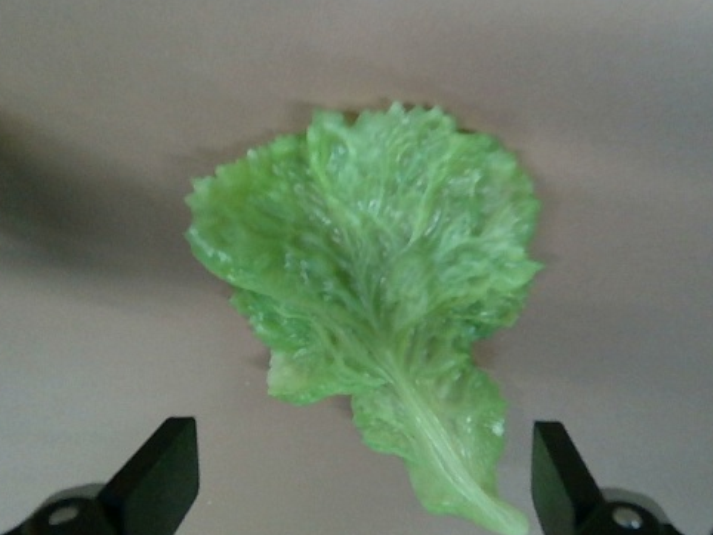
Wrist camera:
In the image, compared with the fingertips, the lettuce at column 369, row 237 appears higher.
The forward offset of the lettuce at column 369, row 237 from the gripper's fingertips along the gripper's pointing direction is 29 mm.
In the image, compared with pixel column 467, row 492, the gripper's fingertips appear higher.
